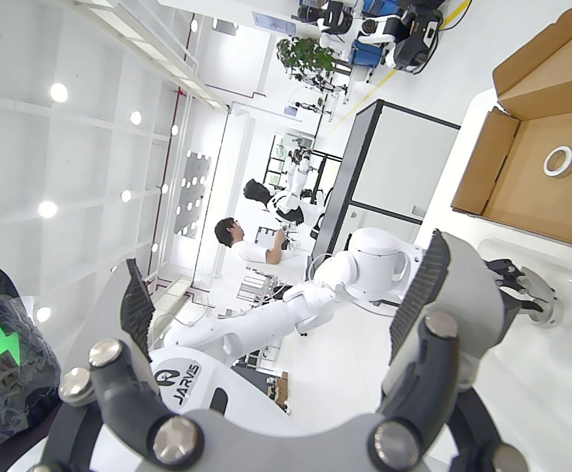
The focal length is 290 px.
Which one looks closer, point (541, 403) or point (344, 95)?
point (541, 403)

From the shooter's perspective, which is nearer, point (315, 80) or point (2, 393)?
point (2, 393)

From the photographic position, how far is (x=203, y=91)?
5.64 metres

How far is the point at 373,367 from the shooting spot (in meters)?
2.62

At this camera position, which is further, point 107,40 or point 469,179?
point 107,40

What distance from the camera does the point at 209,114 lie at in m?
6.25

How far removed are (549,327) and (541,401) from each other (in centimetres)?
10.5

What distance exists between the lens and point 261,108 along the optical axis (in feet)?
20.15

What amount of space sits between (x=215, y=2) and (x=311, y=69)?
1.61m

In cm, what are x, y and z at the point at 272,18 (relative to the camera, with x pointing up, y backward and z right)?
(276.2, -372.1, -19.5)

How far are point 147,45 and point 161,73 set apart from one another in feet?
2.44

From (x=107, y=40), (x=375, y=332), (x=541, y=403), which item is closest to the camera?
(x=541, y=403)

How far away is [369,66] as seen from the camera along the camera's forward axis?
4.48 metres

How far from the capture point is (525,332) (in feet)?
1.40

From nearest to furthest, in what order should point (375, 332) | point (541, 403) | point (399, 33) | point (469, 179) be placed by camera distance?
1. point (541, 403)
2. point (469, 179)
3. point (375, 332)
4. point (399, 33)

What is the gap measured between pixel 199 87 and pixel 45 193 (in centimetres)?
319.8

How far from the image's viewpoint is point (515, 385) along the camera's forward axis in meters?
0.41

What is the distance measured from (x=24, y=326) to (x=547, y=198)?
0.80 meters

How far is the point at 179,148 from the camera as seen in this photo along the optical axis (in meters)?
6.19

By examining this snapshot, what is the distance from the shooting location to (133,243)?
5383mm

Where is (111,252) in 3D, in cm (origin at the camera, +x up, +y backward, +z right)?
(-30.9, -493.1, -300.9)

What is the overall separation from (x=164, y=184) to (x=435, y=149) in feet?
19.99

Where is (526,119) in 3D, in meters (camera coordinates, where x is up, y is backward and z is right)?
(0.228, -0.544, 0.469)
